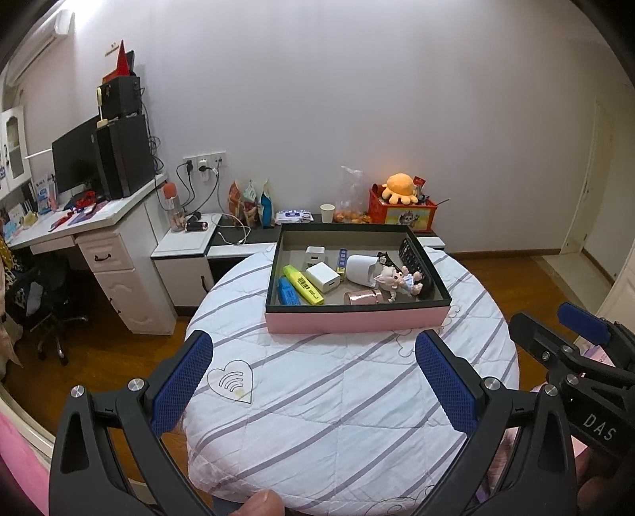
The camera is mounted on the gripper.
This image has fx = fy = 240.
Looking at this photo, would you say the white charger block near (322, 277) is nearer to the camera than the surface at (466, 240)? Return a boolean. true
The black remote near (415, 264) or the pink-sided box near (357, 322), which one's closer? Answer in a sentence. Of the pink-sided box near (357, 322) and the black remote near (415, 264), the camera is closer to the pink-sided box.
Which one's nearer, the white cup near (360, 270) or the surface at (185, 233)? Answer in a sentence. Between the surface at (185, 233) and the white cup near (360, 270), the nearer to the camera turns out to be the white cup near (360, 270).
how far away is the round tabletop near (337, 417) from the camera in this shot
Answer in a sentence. The round tabletop near (337, 417) has a depth from the camera of 252 mm.
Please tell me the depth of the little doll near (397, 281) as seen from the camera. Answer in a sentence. The little doll near (397, 281) appears at a camera distance of 393 mm.
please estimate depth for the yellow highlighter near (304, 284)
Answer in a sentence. The yellow highlighter near (304, 284) appears at a camera distance of 422 mm.
